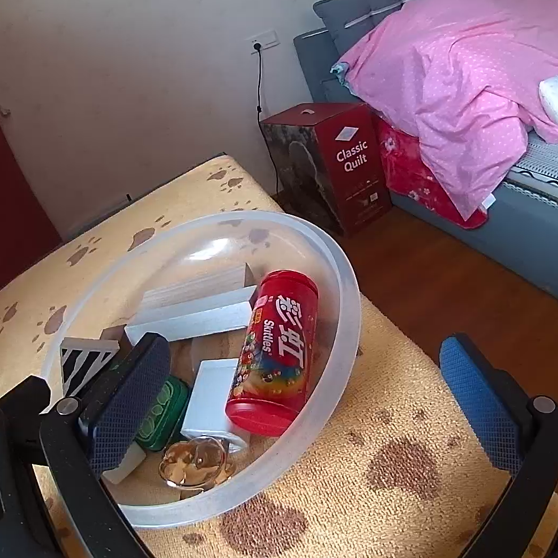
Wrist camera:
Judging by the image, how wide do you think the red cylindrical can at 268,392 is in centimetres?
3.1cm
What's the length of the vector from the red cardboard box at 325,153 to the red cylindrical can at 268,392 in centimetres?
117.4cm
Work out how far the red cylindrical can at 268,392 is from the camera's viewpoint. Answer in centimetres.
12.2cm
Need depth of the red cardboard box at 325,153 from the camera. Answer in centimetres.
122.6cm
